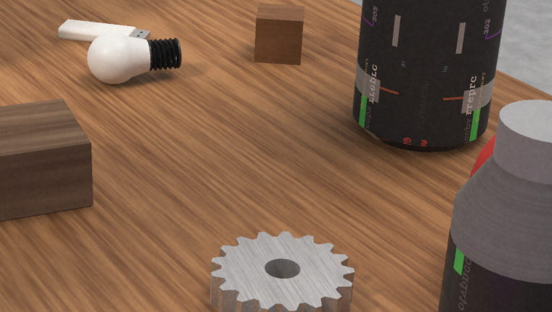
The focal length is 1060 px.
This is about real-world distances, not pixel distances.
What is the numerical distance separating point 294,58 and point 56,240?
8.63 inches

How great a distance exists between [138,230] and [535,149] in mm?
189

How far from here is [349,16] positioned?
2.217 feet

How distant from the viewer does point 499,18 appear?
486 millimetres

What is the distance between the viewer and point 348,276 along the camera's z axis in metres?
0.387

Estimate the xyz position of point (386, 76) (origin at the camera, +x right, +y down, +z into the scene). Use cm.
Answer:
(5.1, -3.7, 49.2)

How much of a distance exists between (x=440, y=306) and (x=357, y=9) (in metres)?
0.380

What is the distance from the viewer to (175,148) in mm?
498

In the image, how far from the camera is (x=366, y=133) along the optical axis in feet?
1.716

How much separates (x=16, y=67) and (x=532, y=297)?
356mm

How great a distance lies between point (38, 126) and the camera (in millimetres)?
440

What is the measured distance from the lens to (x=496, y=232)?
0.997ft

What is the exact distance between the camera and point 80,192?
0.439 meters

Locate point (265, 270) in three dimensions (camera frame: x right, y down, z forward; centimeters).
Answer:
(-0.4, 4.2, 39.0)

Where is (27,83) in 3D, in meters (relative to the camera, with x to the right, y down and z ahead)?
(-0.131, -0.038, 0.555)

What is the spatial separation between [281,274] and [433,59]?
140 mm

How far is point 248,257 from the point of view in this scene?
39.2 centimetres
